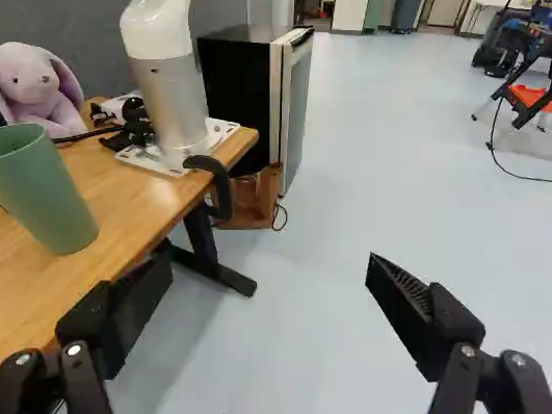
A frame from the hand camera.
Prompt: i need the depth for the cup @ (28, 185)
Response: Looks like 27 cm.

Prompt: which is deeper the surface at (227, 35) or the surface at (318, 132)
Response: That would be the surface at (318, 132).

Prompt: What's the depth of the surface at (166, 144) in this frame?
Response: 53 cm.

